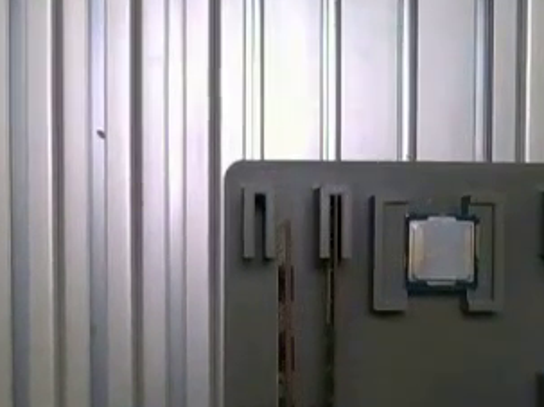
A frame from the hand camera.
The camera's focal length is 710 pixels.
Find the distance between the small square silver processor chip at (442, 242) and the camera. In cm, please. about 34.4 cm
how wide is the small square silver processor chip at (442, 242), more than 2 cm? yep
